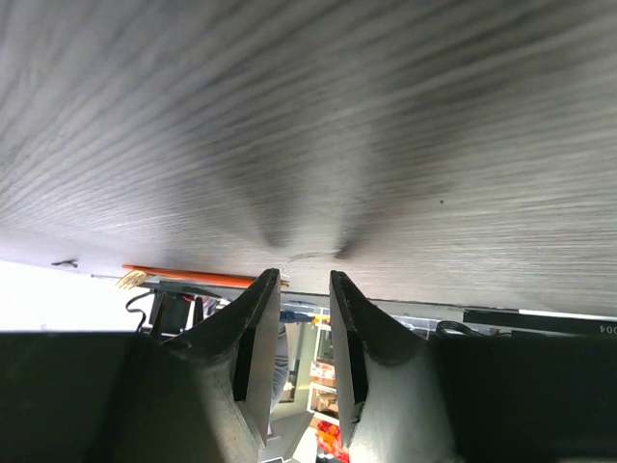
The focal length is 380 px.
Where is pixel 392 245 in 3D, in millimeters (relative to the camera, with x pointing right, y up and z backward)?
(24, -4, -108)

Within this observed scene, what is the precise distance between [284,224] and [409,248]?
1.46 inches

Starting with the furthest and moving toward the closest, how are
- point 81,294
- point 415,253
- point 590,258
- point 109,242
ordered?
point 81,294 > point 109,242 > point 415,253 > point 590,258

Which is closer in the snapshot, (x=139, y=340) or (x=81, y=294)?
(x=139, y=340)

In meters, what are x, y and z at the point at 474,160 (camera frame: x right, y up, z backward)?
(0.022, 0.010, -0.051)

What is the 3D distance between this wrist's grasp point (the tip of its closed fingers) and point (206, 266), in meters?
0.117

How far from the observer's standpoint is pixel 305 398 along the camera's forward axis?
4443 millimetres

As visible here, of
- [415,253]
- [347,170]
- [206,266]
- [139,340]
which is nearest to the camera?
[139,340]

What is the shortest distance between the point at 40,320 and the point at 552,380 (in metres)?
0.937

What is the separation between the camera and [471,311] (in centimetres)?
26.9

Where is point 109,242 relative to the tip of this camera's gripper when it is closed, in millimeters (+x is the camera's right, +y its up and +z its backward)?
(-104, 12, -51)

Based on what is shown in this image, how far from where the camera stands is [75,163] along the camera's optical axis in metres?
0.077

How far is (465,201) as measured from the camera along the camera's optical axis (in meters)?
0.066

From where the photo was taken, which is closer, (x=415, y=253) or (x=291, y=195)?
(x=291, y=195)

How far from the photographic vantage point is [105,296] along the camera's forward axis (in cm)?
85.3

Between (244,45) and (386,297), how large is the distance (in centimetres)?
25.9

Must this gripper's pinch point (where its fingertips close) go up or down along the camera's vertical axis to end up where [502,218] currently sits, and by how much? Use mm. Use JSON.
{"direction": "up", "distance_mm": 20}

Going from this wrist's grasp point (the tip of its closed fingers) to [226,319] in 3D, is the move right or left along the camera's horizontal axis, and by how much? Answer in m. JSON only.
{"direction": "left", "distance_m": 0.018}

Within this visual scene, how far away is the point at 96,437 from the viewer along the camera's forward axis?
0.031 m

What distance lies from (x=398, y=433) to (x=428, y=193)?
0.125 ft

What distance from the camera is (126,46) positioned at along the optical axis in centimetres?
3.8

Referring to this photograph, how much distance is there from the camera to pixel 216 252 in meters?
0.174

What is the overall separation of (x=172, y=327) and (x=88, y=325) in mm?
341

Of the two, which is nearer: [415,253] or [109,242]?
[415,253]

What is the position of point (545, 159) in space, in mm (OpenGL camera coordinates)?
(30, 9, -48)

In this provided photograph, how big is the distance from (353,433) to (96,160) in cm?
7.4

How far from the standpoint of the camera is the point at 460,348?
0.034 m
